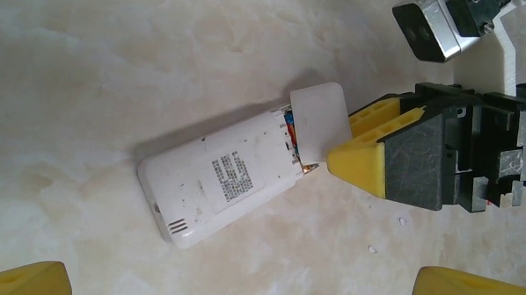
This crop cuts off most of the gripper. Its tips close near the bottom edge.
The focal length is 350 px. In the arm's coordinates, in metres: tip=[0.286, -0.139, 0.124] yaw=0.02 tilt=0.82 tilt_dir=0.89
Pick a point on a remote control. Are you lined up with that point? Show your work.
Remote control: at (183, 205)
Spot straight below the gripper: (122, 242)
Error right in the image ≈ 0.025 m
Error up in the image ≈ 0.019 m
Image right, in the arm's axes = (cos(yaw), sin(yaw)) = (cos(0.02), sin(0.02)) = (1.000, 0.020)
Image up, in the arm's axes = (-sin(yaw), cos(yaw)) = (-0.020, 1.000)
Move = error right × image right + error up × image up = 0.025 × (1.000, 0.020) + 0.019 × (-0.020, 1.000) = (0.025, 0.019) m
New position = tip + move = (0.286, -0.139) + (0.025, 0.019) = (0.311, -0.120) m
Distance to move = √(0.025² + 0.019²) = 0.031 m
Lined up (within 0.02 m)? 0.031 ≥ 0.02, so no
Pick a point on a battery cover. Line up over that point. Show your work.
Battery cover: at (319, 116)
Spot straight below the gripper: (122, 242)
Error right in the image ≈ 0.118 m
Error up in the image ≈ 0.079 m
Image right, in the arm's axes = (cos(yaw), sin(yaw)) = (cos(0.02), sin(0.02)) = (1.000, 0.020)
Image up, in the arm's axes = (-sin(yaw), cos(yaw)) = (-0.020, 1.000)
Move = error right × image right + error up × image up = 0.118 × (1.000, 0.020) + 0.079 × (-0.020, 1.000) = (0.116, 0.081) m
New position = tip + move = (0.286, -0.139) + (0.116, 0.081) = (0.402, -0.058) m
Distance to move = √(0.116² + 0.081²) = 0.141 m
Lined up already (within 0.02 m)? 0.141 ≥ 0.02, so no
